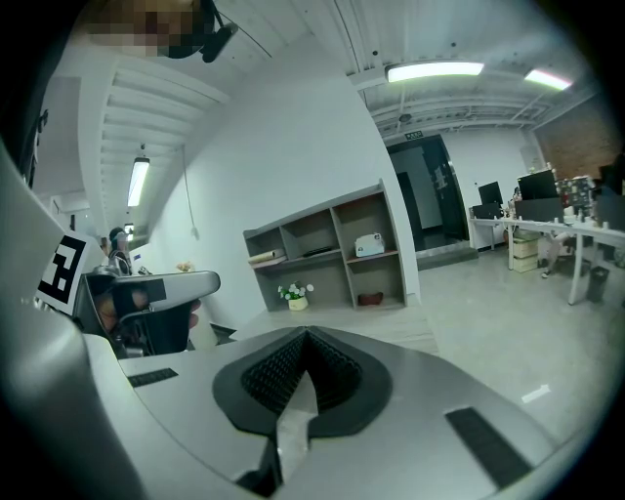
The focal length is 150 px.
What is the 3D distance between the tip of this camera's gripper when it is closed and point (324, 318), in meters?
0.677

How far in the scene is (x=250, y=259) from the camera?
0.876 m

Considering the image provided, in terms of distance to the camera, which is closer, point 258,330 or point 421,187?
point 258,330

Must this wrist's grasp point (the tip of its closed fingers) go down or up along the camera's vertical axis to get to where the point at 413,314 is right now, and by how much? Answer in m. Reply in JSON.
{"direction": "down", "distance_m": 0.208}

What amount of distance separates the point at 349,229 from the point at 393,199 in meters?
0.266

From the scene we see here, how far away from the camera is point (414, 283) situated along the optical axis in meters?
0.664

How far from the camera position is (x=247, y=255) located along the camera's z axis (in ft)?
3.544

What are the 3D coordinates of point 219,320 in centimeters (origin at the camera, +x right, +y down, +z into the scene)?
(-113.2, 84.6, 152.1)

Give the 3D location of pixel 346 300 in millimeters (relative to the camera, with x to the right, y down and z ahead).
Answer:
(201, 290, 835)

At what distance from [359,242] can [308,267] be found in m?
0.365

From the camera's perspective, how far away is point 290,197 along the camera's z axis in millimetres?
850

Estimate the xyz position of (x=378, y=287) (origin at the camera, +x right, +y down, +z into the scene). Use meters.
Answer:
(0.357, 0.195, 0.742)

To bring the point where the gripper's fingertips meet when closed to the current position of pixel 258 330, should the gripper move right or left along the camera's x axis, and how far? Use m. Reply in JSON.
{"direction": "left", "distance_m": 0.292}

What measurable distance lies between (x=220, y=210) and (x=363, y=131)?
121.2cm

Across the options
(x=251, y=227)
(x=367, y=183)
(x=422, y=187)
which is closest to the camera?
(x=367, y=183)

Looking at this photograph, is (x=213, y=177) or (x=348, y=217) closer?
(x=348, y=217)

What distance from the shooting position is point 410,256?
0.654m

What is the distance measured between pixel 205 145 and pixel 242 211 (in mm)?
944

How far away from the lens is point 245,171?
0.948 meters

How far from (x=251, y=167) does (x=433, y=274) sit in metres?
3.032

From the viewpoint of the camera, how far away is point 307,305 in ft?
2.989

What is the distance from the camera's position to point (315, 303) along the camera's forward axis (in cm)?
92.6

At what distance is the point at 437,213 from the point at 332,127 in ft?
12.400

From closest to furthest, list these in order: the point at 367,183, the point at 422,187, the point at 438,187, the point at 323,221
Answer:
the point at 367,183, the point at 323,221, the point at 438,187, the point at 422,187

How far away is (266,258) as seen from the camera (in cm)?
82.4

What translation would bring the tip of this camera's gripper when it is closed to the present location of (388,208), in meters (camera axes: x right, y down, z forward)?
(0.328, -0.235, 0.462)

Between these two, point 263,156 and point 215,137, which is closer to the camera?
point 263,156
